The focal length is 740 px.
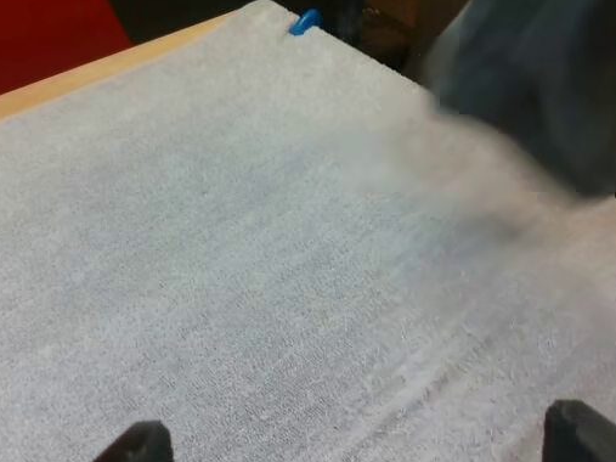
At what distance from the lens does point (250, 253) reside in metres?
0.557

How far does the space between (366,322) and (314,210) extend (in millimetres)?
117

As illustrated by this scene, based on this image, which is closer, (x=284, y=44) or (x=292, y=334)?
(x=292, y=334)

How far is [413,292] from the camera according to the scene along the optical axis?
1.790 ft

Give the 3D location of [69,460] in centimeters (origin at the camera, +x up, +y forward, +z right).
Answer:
(-13.2, 42.7, -13.7)

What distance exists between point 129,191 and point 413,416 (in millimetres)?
284

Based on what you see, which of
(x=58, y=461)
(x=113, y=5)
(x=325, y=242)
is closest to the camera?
(x=58, y=461)

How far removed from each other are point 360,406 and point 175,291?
0.506 feet

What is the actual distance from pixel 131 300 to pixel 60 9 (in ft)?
2.326

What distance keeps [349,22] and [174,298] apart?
0.796 metres

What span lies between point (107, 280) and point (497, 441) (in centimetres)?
28.6

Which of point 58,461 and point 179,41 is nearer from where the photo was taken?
point 58,461

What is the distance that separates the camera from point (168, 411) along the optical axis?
455 millimetres

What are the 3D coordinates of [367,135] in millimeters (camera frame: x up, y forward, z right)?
(86, 672, 54)

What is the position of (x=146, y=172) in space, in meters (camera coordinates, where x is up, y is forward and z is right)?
(0.048, 0.609, -0.131)

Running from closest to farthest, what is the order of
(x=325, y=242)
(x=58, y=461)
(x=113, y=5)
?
(x=58, y=461)
(x=325, y=242)
(x=113, y=5)

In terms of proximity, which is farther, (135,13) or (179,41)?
(135,13)

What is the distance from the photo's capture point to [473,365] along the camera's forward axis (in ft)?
1.655

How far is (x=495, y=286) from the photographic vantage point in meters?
0.558

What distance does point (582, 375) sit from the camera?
20.04 inches

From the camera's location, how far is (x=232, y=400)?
1.527 feet

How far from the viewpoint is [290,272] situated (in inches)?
21.51

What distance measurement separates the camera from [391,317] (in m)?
0.526
